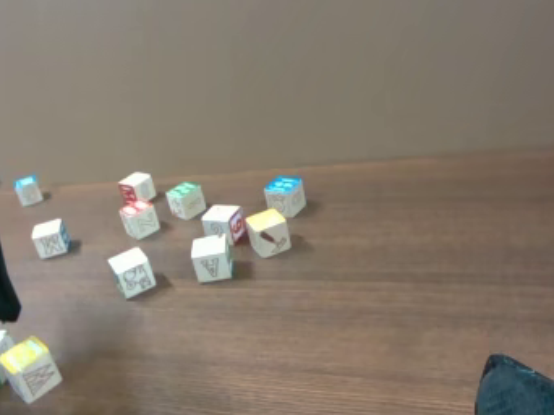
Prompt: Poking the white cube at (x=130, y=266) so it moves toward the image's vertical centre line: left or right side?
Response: Left.

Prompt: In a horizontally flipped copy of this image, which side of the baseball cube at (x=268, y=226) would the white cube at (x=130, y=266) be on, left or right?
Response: Right.

